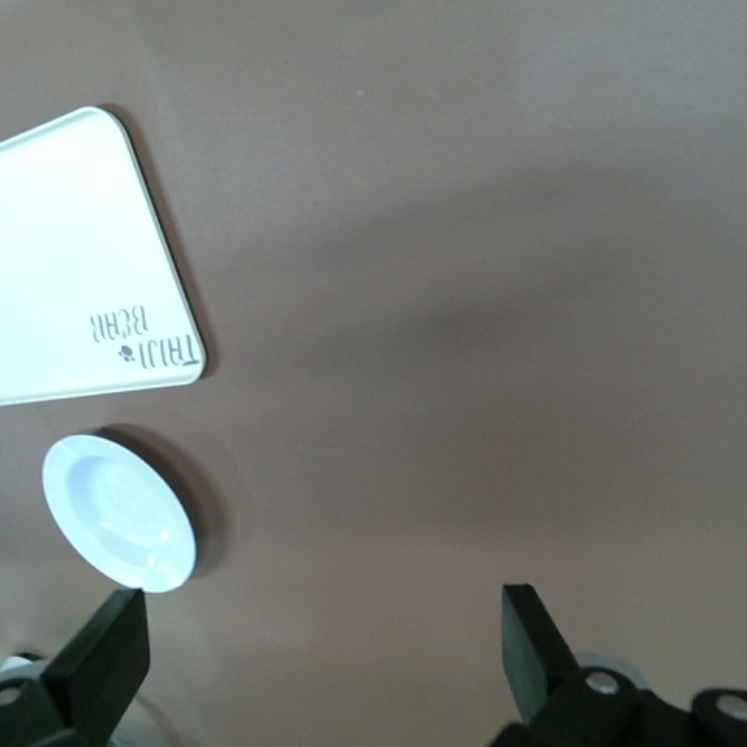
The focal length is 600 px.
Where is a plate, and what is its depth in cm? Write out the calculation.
Location: (117, 511)
Endpoints: (51, 446), (186, 581)
Size in the image = sqrt((186 - 51)^2 + (581 - 446)^2) = 191 px
Physical size ≈ 22.4 cm
Depth = focal length * physical size / size in the image = 600 * 22.4 / 191 = 70.4 cm
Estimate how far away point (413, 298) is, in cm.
49.0
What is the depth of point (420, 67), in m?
0.419
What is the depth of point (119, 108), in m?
0.522
